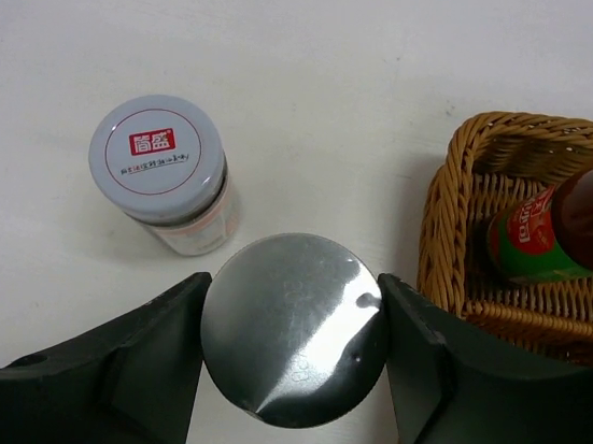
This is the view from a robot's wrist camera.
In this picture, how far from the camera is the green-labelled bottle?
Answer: Looks like 0.19 meters.
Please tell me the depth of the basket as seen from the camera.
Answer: Roughly 0.23 meters from the viewpoint.
